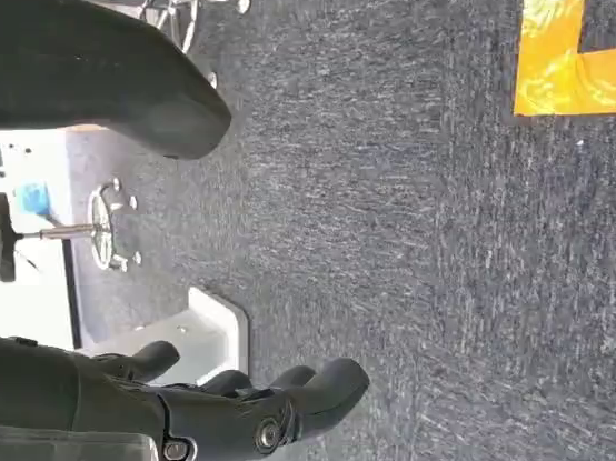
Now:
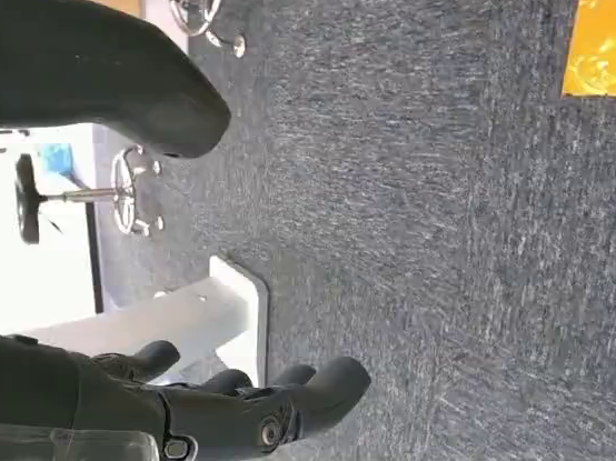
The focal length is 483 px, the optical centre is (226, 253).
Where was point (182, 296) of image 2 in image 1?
[162, 328]
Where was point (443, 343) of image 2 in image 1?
[421, 360]
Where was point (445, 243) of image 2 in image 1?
[417, 261]
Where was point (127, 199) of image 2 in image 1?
[104, 235]
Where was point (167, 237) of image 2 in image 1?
[145, 271]
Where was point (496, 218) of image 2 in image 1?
[463, 234]
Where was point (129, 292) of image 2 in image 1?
[107, 329]
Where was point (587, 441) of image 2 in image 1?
[565, 448]
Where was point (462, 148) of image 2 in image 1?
[426, 169]
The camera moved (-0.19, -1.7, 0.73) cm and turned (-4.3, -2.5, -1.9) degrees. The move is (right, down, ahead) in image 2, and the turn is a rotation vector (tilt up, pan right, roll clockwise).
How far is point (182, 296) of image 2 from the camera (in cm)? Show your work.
Same point in image 1: (162, 328)
Lens distortion: small
Corrected for the turn = (162, 328) rotated by (4.3, 2.5, 1.9) degrees = (182, 289)
Parallax in y = 289 - 296 = -7 px, too small to triangulate
Depth ≈ 125.2 cm
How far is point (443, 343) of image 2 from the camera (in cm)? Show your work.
Same point in image 1: (421, 360)
Lens distortion: small
Corrected for the turn = (421, 360) rotated by (4.3, 2.5, 1.9) degrees = (440, 331)
Parallax in y = 331 - 343 = -12 px
Pixels from centre = 331 - 253 = 78 px
Depth = (focal length · move down - pixels from centre · move ahead) / parallax = (483 · (-1.7) - 78 · 0.73) / (-12) = (-821.1 - 56.94) / (-12) = -878.04 / (-12) = 73.2 cm
